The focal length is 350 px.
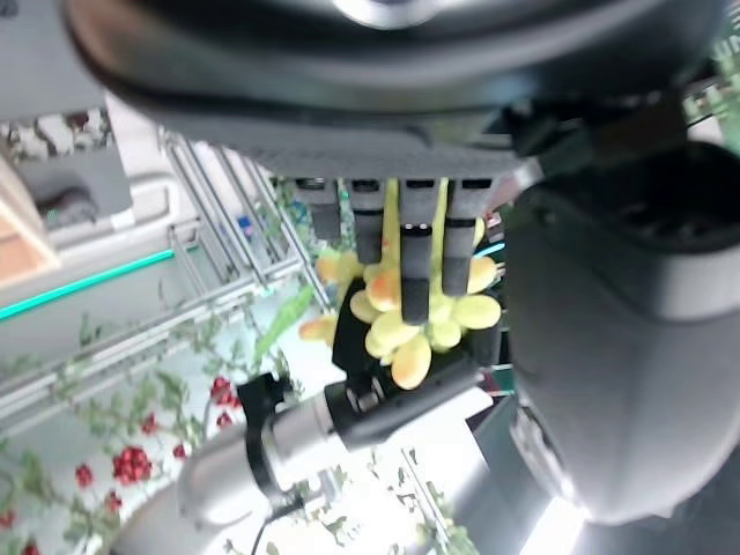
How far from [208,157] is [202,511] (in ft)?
3.94

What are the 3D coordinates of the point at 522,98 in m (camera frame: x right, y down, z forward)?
(0.020, -0.028, 0.052)

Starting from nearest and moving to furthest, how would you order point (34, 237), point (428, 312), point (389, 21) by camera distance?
point (389, 21) → point (428, 312) → point (34, 237)

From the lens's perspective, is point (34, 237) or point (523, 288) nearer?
point (523, 288)

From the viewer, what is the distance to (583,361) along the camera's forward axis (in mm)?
74

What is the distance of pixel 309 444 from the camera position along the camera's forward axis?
0.28 m

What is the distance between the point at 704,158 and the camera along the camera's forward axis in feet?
0.17

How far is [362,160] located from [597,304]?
5.3cm

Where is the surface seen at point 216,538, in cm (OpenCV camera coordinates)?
(-14.7, 21.3, 30.0)

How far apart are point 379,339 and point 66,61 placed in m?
0.49

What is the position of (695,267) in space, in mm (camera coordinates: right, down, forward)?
(44, -3, 51)

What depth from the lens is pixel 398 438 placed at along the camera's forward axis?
0.28 meters

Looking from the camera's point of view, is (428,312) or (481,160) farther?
(428,312)

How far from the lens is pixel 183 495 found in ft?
0.97

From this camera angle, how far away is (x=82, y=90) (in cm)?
43.1

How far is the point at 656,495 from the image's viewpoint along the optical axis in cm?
8.8

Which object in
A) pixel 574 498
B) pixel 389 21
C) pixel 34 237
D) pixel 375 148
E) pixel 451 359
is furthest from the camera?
pixel 34 237

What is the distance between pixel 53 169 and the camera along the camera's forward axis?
1.776 ft

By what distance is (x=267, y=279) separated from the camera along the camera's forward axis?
1.04m

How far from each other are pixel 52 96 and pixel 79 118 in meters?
0.06

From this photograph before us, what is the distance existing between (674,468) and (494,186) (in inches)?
3.29

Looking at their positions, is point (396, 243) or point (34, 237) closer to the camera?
point (396, 243)

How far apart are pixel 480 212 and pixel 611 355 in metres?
0.07
